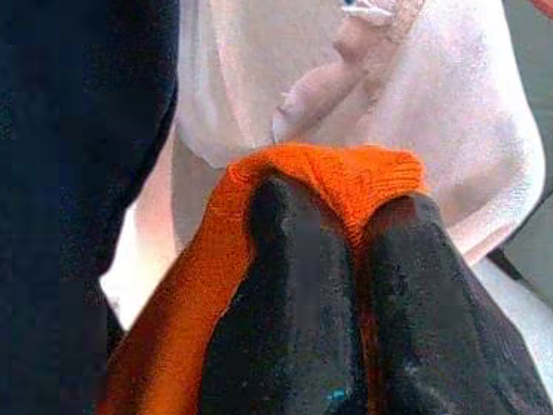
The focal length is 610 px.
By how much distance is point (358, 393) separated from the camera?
59mm

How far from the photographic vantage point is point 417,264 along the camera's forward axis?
0.066 meters

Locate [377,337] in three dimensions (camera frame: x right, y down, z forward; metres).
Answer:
(0.010, 0.013, 0.063)

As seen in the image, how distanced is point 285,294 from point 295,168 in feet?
0.080

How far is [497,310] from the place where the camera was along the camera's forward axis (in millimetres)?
67

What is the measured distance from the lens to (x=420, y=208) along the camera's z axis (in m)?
0.078

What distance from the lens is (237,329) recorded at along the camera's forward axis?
0.063 m

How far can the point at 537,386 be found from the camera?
2.44 inches

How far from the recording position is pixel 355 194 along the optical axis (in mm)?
81

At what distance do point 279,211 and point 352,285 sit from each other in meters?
0.013

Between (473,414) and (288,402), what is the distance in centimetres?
1.6

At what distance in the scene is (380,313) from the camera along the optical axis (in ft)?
0.210

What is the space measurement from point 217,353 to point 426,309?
0.022 meters

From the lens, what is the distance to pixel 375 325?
0.064 metres

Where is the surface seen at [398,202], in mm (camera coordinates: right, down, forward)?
(16, -1, 80)

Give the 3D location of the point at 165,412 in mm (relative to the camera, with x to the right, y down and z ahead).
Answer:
(-17, 30, 93)
